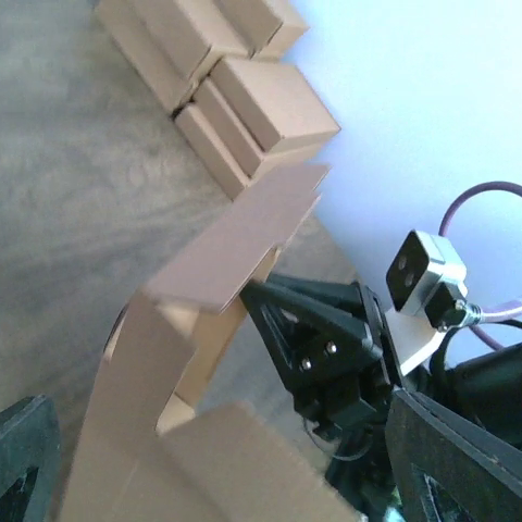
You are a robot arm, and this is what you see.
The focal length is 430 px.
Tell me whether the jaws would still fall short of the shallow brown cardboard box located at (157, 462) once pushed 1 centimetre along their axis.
yep

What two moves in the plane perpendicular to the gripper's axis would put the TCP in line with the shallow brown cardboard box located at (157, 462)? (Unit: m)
left: 0.022, down: 0.050

